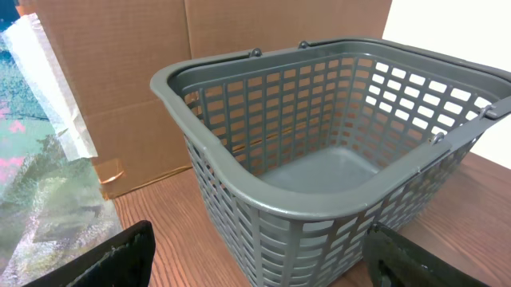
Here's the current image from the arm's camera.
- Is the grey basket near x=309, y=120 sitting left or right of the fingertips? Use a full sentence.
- With respect to the fingers, the grey basket is located on the right.
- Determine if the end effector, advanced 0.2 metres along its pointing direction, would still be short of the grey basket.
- Yep.
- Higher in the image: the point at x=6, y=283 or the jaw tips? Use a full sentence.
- In the image, the jaw tips appear higher than the point at x=6, y=283.
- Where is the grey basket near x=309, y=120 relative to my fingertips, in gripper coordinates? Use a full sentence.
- The gripper should go 0.104 metres to the right, 0.117 metres down and 0.421 metres forward.
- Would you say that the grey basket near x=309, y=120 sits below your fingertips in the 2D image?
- Nope.
